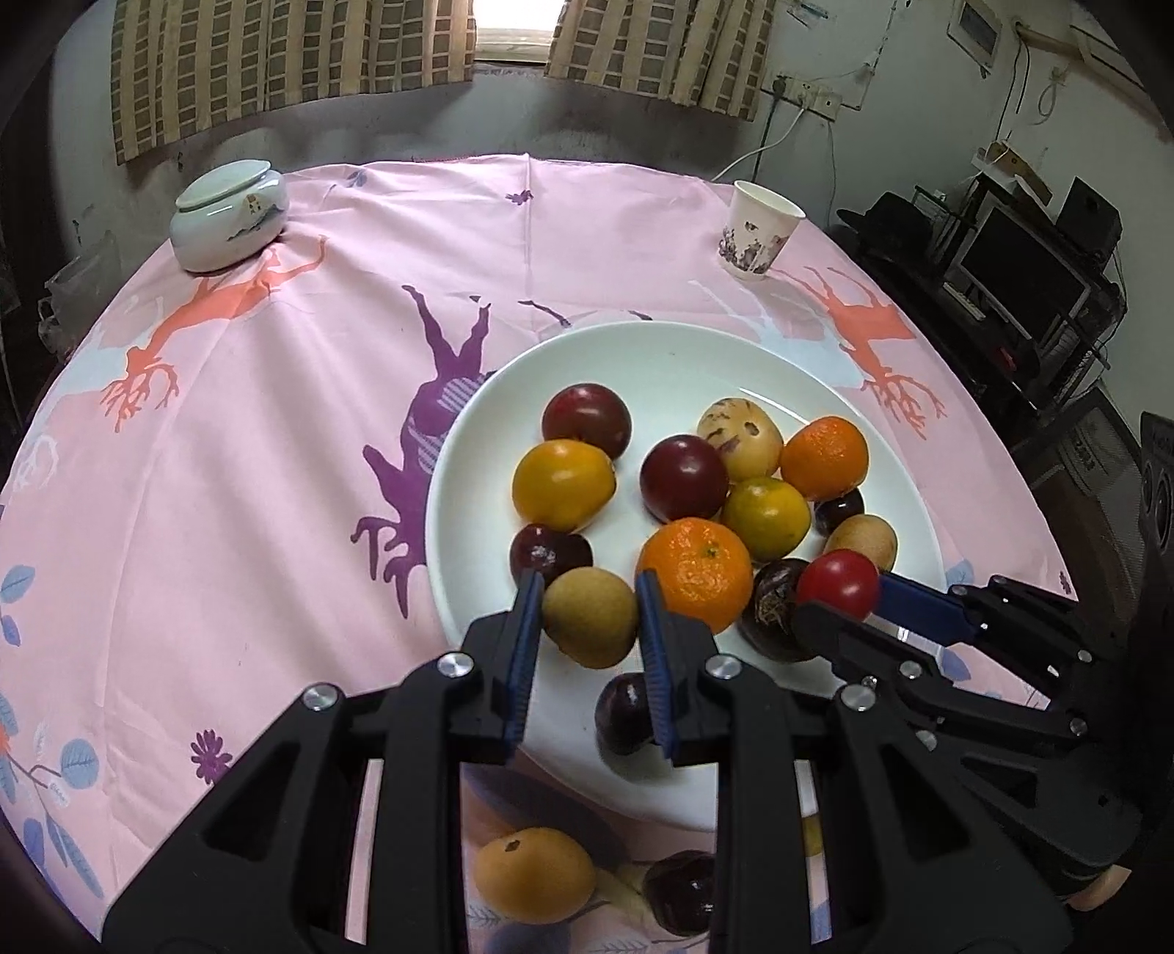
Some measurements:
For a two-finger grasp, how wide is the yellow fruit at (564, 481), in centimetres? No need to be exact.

approx. 4 cm

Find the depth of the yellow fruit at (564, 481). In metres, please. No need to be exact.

approx. 0.17 m

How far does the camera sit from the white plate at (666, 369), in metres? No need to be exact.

approx. 0.25 m

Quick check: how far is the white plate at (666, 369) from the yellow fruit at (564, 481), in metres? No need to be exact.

approx. 0.12 m

